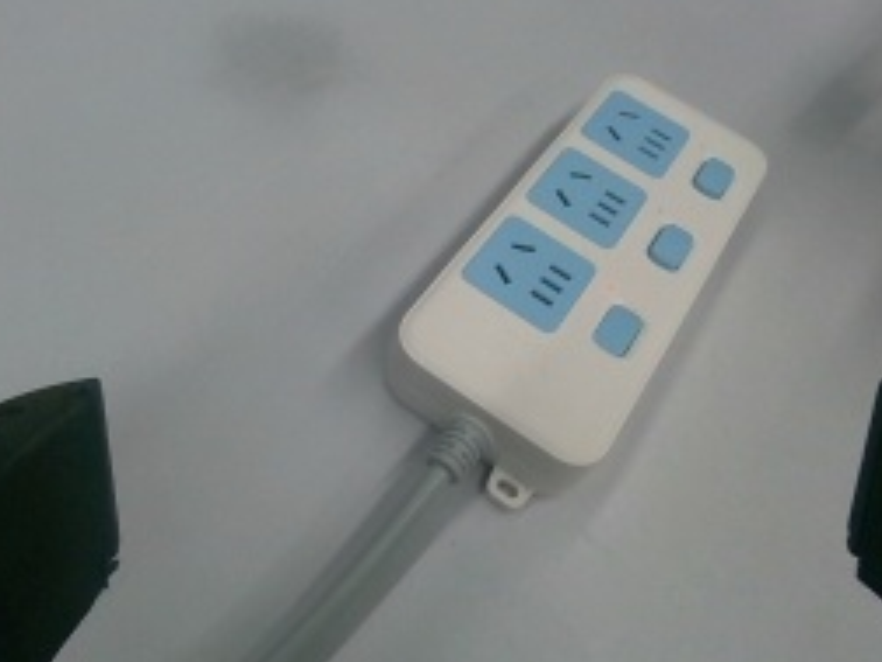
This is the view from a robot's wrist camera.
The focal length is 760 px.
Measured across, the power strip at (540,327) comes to 3 inches.
